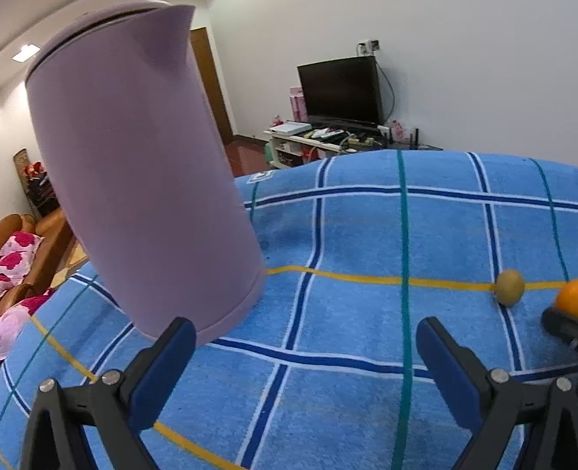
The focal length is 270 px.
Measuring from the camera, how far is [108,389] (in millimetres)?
56

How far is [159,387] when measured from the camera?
0.236 feet

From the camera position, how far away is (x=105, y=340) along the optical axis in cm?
18.7

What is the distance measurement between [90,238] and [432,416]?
8.79 inches

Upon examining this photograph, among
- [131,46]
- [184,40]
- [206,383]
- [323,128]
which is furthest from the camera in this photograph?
[323,128]

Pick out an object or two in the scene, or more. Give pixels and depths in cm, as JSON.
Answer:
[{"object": "matt plastic kettle", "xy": [138, 172], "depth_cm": 12.3}]

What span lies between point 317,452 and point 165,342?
94 millimetres

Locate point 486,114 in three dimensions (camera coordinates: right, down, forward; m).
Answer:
(0.941, -0.597, 0.929)

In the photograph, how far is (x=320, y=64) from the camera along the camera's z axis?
1.585 m

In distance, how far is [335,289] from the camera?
7.56 inches

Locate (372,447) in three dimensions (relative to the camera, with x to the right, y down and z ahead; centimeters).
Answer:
(4.0, 10.6, 9.7)

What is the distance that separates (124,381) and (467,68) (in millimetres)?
1495

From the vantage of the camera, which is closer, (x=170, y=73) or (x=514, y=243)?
(x=170, y=73)

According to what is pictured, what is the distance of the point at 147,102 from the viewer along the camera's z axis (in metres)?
0.111

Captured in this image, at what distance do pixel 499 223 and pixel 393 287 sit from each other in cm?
11.2

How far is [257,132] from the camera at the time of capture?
11.188 feet

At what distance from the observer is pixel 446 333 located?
8.4 centimetres

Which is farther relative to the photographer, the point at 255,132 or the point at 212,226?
the point at 255,132
